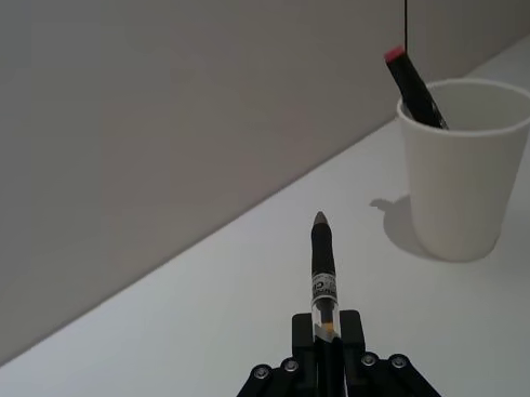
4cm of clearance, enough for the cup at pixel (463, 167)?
nope
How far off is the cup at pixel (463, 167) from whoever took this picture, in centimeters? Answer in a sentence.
The distance from the camera to the cup at pixel (463, 167) is 26.3cm.
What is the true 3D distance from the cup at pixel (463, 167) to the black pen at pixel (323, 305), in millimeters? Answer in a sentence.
As the crow flies, the cup at pixel (463, 167) to the black pen at pixel (323, 305) is 139mm.
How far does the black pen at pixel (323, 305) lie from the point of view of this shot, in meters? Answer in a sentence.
In camera coordinates, the black pen at pixel (323, 305) has a depth of 0.175m.
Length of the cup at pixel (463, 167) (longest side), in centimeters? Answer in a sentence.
The span of the cup at pixel (463, 167) along its longest direction is 13.1cm.
